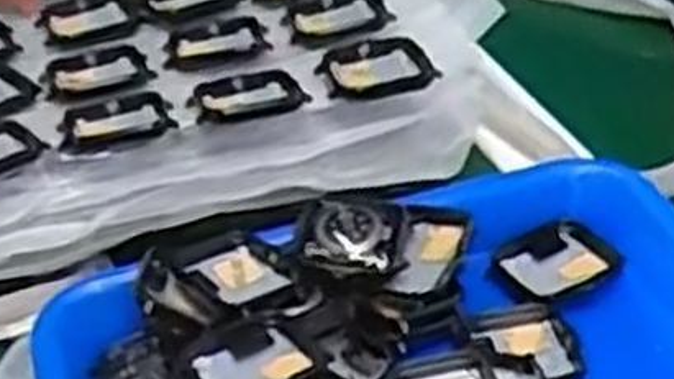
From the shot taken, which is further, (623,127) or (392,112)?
(623,127)

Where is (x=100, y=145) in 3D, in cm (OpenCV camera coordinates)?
(-9.8, -1.8, 51.1)

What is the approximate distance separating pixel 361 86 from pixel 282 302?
11.8 centimetres

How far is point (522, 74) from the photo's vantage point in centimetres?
61.7

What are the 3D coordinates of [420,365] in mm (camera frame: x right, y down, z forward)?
(29, 61, 433)

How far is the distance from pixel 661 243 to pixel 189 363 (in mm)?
200

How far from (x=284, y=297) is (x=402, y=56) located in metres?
0.136

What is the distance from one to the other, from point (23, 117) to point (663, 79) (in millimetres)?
319

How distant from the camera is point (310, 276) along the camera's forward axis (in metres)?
0.466

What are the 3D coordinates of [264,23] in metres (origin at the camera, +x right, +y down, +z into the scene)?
(-0.034, -0.078, 0.587)

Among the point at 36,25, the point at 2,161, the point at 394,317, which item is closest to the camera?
the point at 394,317

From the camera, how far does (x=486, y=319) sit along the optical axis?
0.470 metres

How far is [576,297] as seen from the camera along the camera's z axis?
482mm

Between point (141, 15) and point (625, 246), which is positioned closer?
point (625, 246)

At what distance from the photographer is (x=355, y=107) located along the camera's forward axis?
0.529m

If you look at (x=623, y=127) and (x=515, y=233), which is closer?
(x=515, y=233)

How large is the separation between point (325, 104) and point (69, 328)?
0.144m

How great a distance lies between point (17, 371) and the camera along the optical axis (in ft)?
1.531

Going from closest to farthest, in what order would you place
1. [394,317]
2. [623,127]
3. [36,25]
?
[394,317] → [36,25] → [623,127]

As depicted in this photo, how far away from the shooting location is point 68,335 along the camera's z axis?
469 mm

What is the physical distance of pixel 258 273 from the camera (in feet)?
1.544

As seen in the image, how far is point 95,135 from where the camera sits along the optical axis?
20.32 inches

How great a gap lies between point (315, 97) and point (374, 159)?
0.036 m
